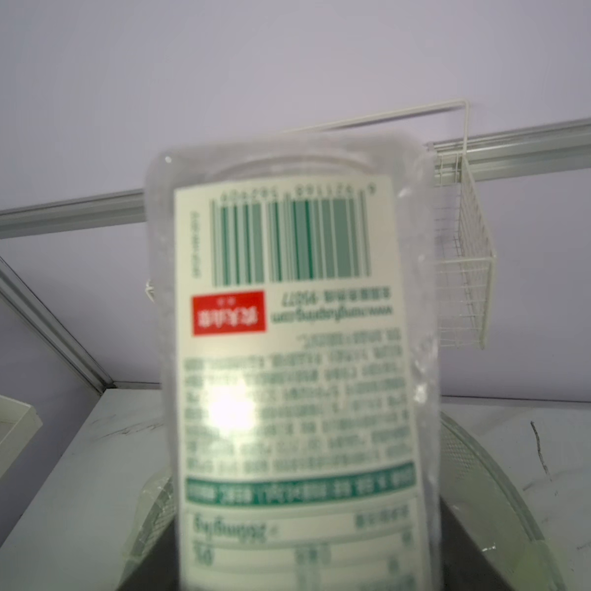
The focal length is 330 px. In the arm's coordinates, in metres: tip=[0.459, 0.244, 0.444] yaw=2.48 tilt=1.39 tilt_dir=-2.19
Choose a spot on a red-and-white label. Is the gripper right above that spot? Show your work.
Red-and-white label: pixel (224, 312)
Spot straight below the gripper: (306, 475)
Error right in the picture ≈ 0.001 m
Error up in the picture ≈ -0.001 m
Picture right, in the arm's axes = (cos(yaw), sin(yaw)) = (cos(2.48), sin(2.48)) = (-0.789, 0.614)
Picture up, in the arm's axes = (-sin(yaw), cos(yaw)) = (-0.614, -0.789)
Move = error right × picture right + error up × picture up = 0.001 × (-0.789, 0.614) + (-0.001) × (-0.614, -0.789) = (0.000, 0.001) m
Target = tip + move = (0.459, 0.244) + (0.000, 0.001) = (0.459, 0.245) m
Length of the move = √(0.000² + 0.001²) = 0.001 m
Lined up (within 0.02 m)? 0.001 < 0.02, so yes
